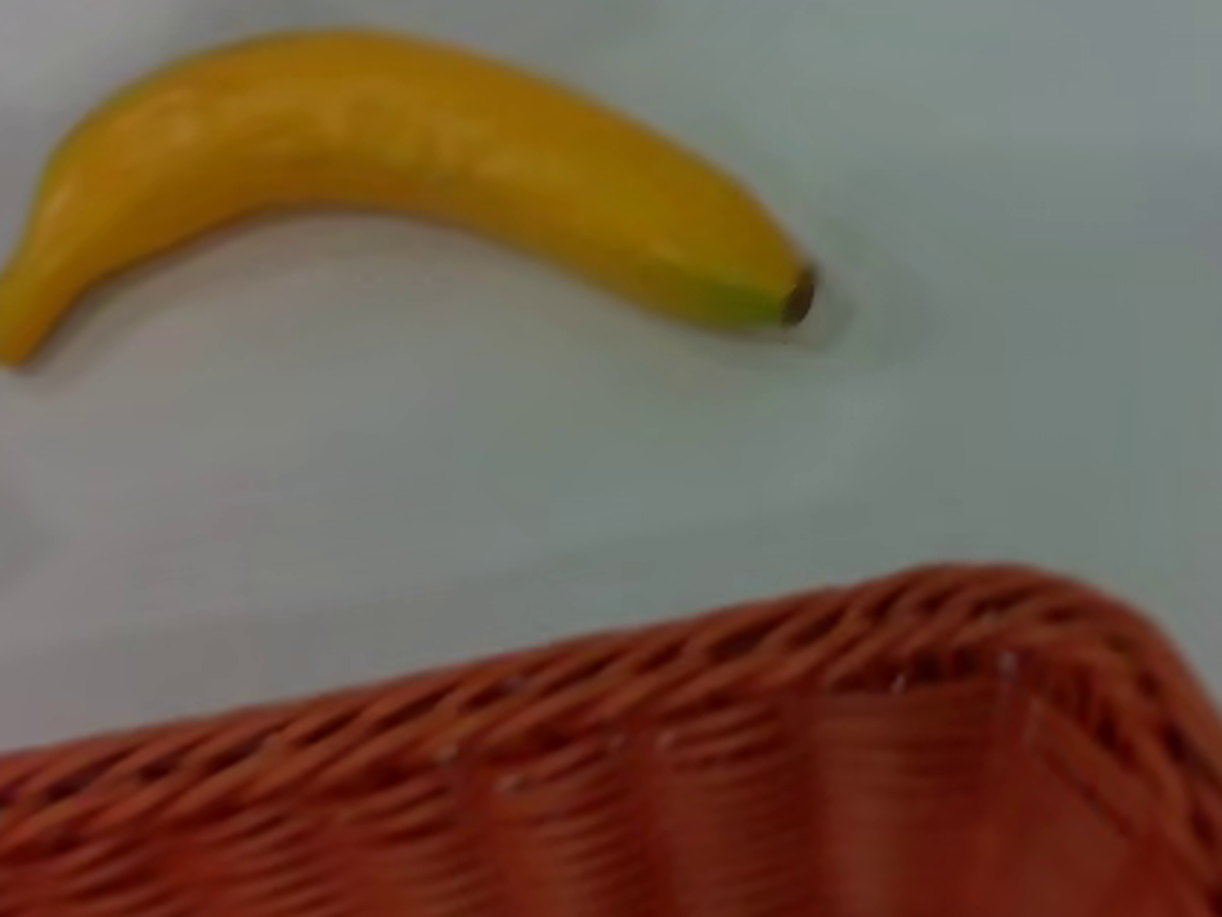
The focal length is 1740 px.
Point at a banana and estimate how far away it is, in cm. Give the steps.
Position in the image: (398, 165)
Opposite edges: (32, 205), (724, 170)
Span in the image = √((724 - 32)² + (205 - 170)²) = 693 px
Actual span ≈ 13.8 cm
Distance from the camera = focal length × actual span / span in the image = 1740 × 13.8 / 693 = 34.6 cm
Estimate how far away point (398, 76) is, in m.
0.348
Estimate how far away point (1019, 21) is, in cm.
40.1
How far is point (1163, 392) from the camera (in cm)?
34.7
